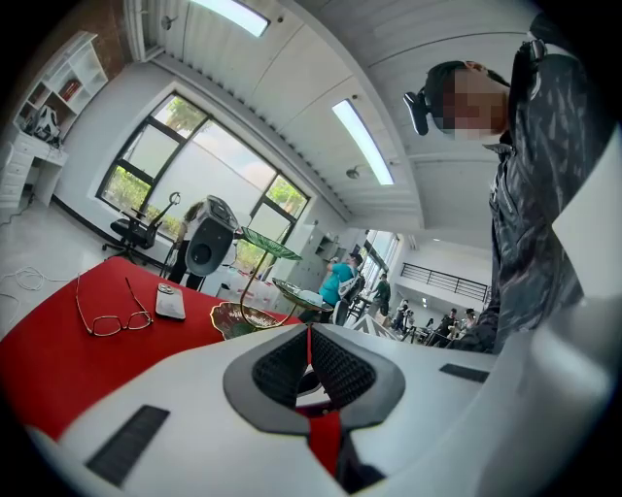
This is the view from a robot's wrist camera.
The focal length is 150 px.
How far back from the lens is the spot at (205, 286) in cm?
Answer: 185
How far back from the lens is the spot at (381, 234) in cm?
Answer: 434
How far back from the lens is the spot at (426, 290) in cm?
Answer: 370
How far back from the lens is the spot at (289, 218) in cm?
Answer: 319
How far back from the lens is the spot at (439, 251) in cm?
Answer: 384
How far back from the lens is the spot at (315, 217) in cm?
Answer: 323
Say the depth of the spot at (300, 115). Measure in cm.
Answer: 171
